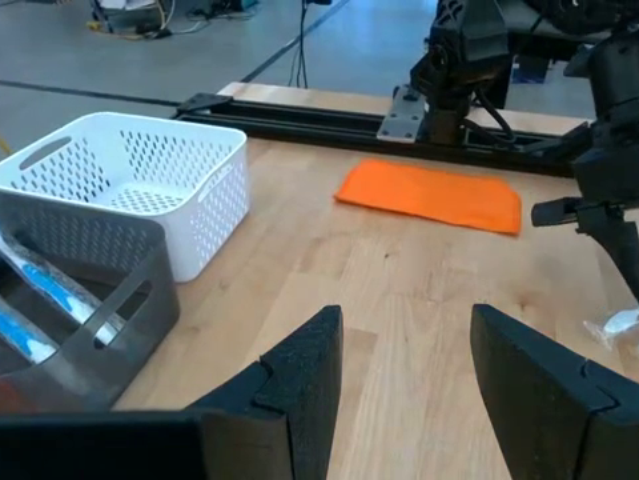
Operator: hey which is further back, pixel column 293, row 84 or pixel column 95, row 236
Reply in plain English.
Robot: Pixel column 293, row 84 is more distant.
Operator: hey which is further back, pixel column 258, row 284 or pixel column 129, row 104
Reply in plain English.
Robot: Pixel column 129, row 104 is more distant.
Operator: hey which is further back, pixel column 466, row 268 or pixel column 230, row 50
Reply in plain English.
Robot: Pixel column 230, row 50 is more distant.
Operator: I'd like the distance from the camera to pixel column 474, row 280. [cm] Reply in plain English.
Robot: It's about 37.7 centimetres away.
